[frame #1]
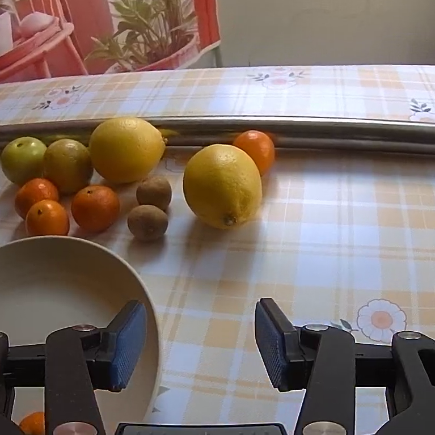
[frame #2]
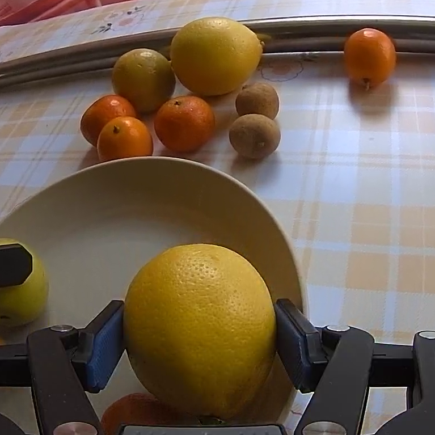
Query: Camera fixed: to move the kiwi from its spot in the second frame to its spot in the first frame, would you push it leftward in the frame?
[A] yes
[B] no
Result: [A]
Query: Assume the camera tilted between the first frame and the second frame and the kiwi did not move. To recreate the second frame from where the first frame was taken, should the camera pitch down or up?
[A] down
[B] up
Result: [A]
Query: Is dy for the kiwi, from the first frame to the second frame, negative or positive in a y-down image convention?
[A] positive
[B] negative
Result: [B]
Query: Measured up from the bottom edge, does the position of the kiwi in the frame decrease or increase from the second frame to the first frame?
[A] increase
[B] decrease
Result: [B]
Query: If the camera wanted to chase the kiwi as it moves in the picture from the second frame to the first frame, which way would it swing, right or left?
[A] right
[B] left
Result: [B]
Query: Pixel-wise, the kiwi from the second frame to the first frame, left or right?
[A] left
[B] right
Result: [A]
